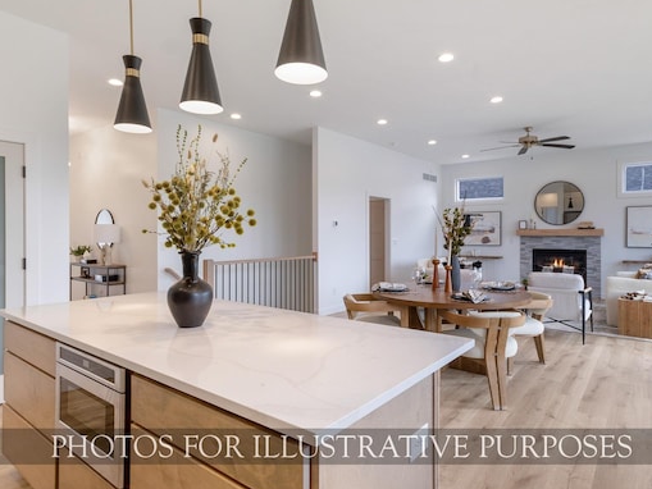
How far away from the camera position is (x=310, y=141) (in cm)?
732

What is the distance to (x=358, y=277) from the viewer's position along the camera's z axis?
285 inches

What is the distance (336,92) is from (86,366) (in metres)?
4.09

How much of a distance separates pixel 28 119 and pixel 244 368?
3300mm

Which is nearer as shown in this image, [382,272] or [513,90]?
[513,90]

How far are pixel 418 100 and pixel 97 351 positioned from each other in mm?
4615

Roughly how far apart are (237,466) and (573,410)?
2.83 meters

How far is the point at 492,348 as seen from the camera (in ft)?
9.69

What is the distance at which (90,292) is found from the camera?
6507 mm

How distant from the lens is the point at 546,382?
3440 mm

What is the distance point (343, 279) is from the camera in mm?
6912

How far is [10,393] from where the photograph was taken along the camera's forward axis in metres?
2.09

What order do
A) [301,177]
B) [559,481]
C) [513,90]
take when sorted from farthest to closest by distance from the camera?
[301,177] → [513,90] → [559,481]

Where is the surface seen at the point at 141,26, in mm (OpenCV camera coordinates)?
(-1481, -1760, 3288)

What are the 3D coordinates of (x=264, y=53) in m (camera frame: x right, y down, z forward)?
(-0.57, -1.78, 3.75)

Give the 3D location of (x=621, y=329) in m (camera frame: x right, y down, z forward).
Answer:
(3.74, 1.07, 4.95)

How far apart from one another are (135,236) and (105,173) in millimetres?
1386

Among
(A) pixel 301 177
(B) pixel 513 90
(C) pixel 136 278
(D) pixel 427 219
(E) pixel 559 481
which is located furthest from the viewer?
(D) pixel 427 219

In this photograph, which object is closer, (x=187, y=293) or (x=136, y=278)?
(x=187, y=293)

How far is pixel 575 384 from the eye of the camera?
337cm

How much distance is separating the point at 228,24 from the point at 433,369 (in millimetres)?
3157

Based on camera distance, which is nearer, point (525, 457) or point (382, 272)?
point (525, 457)

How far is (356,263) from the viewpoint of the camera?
7.17 m
